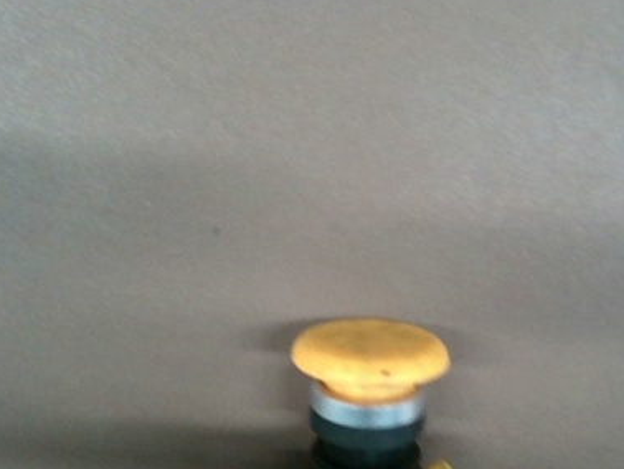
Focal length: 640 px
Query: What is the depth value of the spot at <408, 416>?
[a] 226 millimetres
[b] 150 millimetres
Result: b
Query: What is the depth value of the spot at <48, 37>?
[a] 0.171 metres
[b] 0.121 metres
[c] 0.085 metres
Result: a
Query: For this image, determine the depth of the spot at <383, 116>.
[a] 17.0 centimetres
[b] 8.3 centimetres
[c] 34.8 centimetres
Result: a
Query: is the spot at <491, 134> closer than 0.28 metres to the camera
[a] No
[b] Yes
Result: b
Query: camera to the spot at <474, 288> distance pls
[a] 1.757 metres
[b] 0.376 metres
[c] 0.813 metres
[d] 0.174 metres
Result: d
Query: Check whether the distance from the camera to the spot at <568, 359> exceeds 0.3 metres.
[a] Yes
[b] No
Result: b
